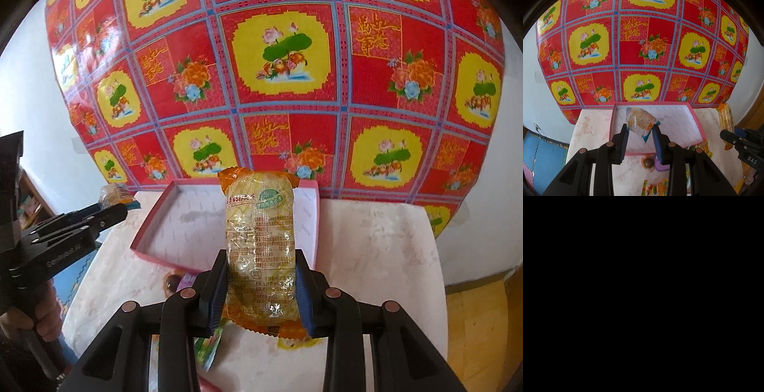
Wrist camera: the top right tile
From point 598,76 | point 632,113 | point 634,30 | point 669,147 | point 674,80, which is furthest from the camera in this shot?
point 674,80

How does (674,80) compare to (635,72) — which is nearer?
(635,72)

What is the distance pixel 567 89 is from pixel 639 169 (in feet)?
1.09

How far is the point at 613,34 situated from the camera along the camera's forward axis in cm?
16.5

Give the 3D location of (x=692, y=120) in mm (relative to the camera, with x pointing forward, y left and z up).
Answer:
(295, -195, -68)

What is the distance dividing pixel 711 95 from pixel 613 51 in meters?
0.41

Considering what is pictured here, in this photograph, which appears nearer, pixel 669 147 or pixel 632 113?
pixel 669 147

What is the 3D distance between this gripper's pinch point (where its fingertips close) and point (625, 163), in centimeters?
13.7

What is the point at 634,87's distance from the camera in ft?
0.91

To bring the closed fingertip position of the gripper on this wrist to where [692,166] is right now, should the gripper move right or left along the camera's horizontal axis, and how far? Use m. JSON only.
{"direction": "right", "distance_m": 0.046}

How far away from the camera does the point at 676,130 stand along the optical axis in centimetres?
27.2

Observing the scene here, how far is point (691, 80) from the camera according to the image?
270 mm

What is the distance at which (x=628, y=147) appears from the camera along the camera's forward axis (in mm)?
226

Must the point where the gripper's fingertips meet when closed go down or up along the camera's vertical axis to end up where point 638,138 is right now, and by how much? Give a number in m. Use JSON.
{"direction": "down", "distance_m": 0.067}

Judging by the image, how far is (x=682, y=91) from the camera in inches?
11.89

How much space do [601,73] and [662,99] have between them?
21.6 cm

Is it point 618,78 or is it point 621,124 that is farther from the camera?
point 621,124

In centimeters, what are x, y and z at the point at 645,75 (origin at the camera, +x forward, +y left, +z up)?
(25.2, -1.7, 7.8)

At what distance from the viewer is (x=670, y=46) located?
0.20 metres

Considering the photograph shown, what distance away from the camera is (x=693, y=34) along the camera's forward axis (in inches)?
6.47

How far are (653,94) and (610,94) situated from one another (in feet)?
0.46

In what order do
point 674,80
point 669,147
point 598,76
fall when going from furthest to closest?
1. point 674,80
2. point 598,76
3. point 669,147

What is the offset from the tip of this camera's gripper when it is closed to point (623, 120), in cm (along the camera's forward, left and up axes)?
(15.6, 5.0, -2.4)

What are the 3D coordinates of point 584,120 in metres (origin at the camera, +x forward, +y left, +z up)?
(0.270, 0.189, -0.062)

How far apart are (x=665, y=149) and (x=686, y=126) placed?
0.25 m

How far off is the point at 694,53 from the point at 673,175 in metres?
0.29

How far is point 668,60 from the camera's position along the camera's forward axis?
0.22 metres
